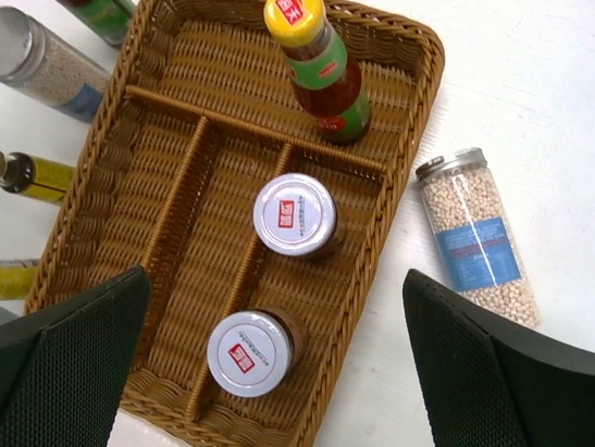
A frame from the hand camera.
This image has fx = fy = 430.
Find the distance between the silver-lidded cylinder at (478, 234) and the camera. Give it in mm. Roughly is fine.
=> 331 millimeters.
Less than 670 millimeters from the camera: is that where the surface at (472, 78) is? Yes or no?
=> Yes.
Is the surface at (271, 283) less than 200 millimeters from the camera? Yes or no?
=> No.
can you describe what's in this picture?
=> a gripper's two dark fingers reach over a brown wicker basket with dividers that holds a sauce bottle and two white-lidded jars, with more bottles and containers around it.
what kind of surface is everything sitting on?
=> it's all on a plain white surface.
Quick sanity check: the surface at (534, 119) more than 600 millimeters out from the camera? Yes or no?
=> No.
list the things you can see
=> wicker basket, jars, bottles, clear containers of pale beads, gripper fingers
